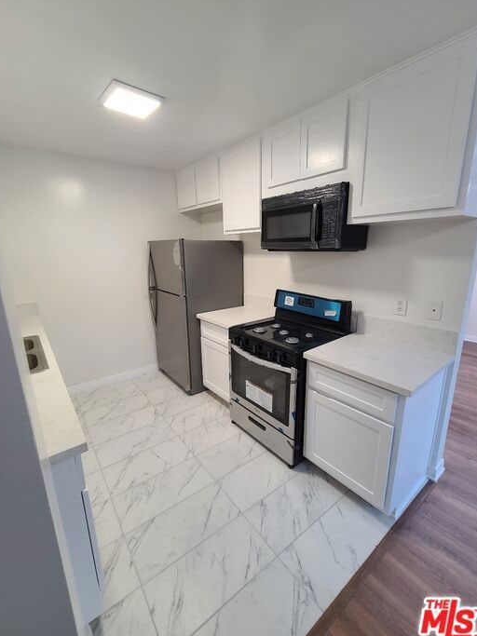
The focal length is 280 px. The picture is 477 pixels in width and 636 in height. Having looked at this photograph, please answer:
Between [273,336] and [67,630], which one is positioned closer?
[67,630]

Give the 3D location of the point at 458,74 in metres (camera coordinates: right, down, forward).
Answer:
(0.97, -1.06, 1.21)

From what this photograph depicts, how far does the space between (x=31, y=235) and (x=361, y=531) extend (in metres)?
3.39

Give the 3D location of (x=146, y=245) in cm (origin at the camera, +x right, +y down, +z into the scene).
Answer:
(-104, -83, 325)

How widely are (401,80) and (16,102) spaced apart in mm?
2205

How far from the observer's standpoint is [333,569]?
1.38 meters

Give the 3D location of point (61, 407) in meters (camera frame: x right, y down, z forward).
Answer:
(-0.70, 0.35, 1.13)

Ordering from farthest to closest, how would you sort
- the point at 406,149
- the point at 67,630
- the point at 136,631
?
the point at 406,149
the point at 136,631
the point at 67,630

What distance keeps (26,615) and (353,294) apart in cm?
210

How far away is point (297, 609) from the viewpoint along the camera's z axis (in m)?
1.24

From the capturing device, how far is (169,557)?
4.77 feet

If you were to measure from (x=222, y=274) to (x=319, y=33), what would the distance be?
1.91 metres

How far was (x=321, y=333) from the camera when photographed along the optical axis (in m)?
2.09

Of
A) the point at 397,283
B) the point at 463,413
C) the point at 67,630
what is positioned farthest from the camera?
the point at 463,413

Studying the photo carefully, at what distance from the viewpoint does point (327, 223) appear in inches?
69.7

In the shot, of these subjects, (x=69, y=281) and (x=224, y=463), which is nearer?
(x=224, y=463)

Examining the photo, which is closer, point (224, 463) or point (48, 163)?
point (224, 463)

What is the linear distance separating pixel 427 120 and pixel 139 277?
112 inches

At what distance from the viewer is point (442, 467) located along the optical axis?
1923 millimetres

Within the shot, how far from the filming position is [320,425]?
1751 millimetres

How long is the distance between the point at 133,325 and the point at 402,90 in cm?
307

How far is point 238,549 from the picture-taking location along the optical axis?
1.47m

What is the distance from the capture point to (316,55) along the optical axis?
135 centimetres
